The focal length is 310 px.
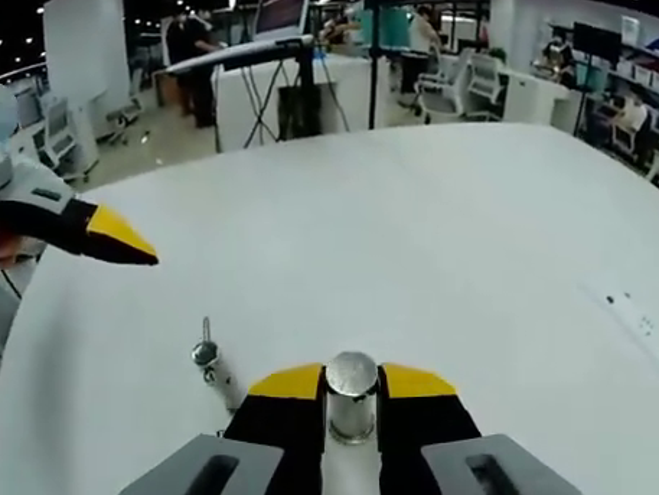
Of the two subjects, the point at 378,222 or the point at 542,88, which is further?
the point at 542,88

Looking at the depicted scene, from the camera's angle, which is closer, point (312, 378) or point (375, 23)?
point (312, 378)

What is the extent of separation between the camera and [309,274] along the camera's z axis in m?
0.253

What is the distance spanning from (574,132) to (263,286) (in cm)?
397.9

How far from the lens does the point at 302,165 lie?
42.2 centimetres

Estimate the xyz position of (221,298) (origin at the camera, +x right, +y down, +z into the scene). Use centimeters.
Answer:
(-8.6, 4.1, 23.2)

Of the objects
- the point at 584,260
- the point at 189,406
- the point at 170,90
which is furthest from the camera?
the point at 170,90

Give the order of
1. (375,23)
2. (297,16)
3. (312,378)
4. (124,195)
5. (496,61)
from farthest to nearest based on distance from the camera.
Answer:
1. (496,61)
2. (375,23)
3. (297,16)
4. (124,195)
5. (312,378)

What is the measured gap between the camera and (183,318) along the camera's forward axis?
0.215 metres

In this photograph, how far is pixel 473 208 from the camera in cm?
32.8

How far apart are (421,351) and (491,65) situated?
3.854 m

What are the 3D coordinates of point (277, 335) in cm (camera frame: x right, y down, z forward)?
(-3.6, 6.2, 20.6)

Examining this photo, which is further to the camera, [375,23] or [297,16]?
[375,23]

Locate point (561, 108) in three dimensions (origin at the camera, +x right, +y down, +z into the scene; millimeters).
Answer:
(2720, -1580, 2534)

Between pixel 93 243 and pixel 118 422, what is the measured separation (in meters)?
0.117

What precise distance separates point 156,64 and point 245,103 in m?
3.365

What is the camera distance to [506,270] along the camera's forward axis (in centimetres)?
24.6

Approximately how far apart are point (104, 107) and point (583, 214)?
13.600 feet

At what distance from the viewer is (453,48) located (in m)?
4.580

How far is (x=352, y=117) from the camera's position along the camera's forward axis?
6.179ft

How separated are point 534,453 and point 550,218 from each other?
29.2cm

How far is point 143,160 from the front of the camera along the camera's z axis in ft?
8.047

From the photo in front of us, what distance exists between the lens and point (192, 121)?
3.419 metres
